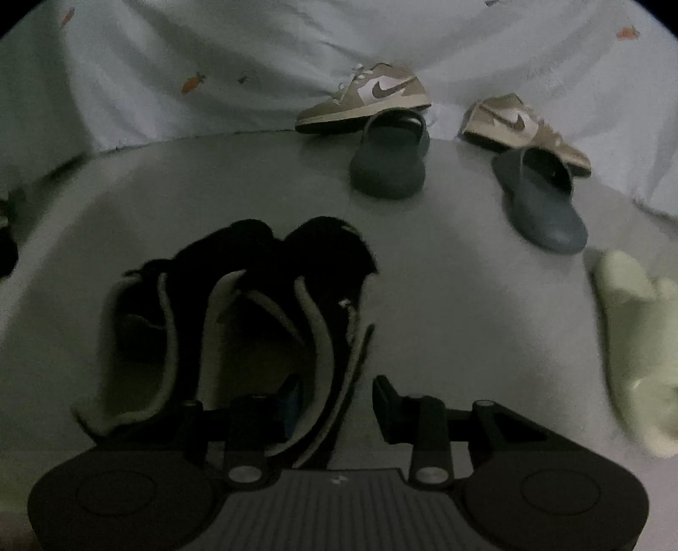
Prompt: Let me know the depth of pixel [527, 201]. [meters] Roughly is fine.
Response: 0.35

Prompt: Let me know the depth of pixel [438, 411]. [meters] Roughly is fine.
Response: 0.09

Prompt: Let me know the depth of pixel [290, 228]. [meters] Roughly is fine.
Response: 0.37

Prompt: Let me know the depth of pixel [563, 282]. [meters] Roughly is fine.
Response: 0.32

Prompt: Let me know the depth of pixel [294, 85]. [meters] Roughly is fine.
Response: 0.50

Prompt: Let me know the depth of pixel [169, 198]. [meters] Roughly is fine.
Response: 0.43

